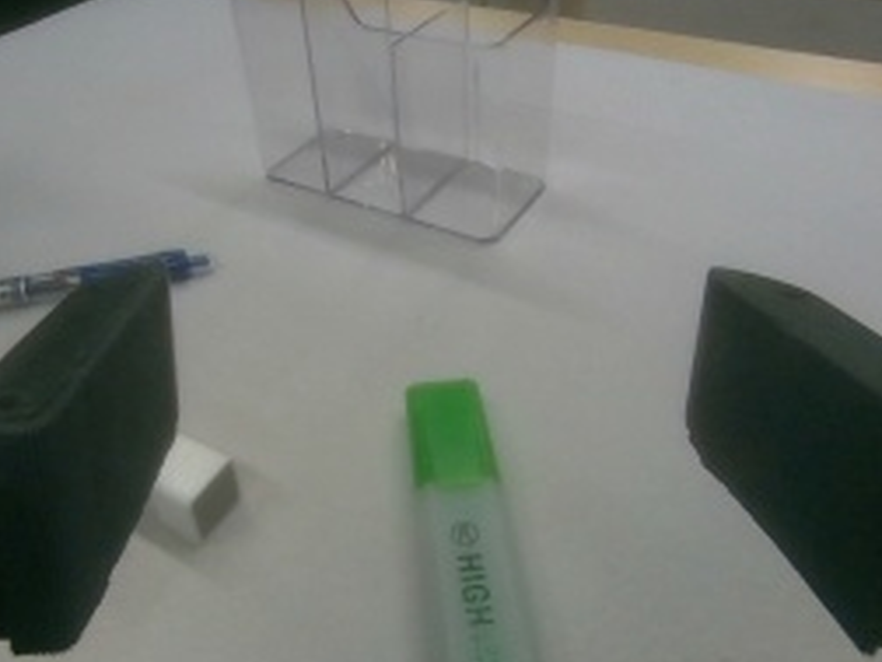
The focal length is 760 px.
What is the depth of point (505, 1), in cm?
31.1
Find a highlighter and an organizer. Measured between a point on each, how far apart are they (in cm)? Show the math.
Highlighter: at (470, 544), depth ≈ 18.8 cm
Organizer: at (365, 33), depth ≈ 28.9 cm
Difference in the image plane ≈ 15.9 cm
Depth difference = 28.9 - 18.8 = 10.1 cm
Straight-line distance = sqrt(difference in the image plane^2 + depth difference^2) = sqrt(15.9^2 + 10.1^2) = 18.8 cm
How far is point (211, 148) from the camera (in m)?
0.404
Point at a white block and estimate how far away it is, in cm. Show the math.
Location: (197, 492)
Edges: (175, 529), (213, 454)
Size in the image = sqrt((213 - 175)^2 + (529 - 454)^2) = 84 px
Physical size ≈ 2.4 cm
Depth = focal length * physical size / size in the image = 760 * 2.4 / 84 = 21.7 cm
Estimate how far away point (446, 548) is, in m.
0.190
